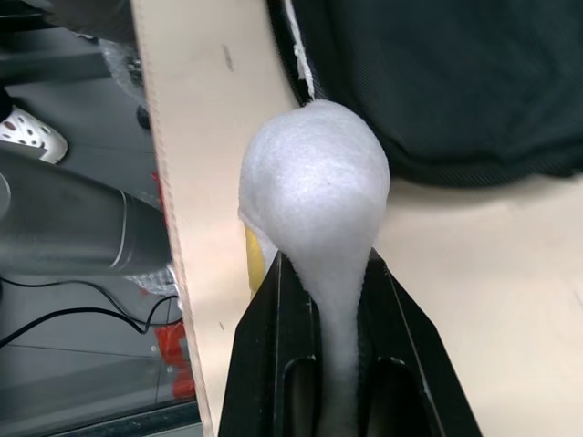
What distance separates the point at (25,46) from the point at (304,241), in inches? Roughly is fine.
~42 inches
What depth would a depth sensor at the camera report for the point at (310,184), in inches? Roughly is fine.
~3 inches
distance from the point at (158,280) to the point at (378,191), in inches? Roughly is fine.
~16 inches
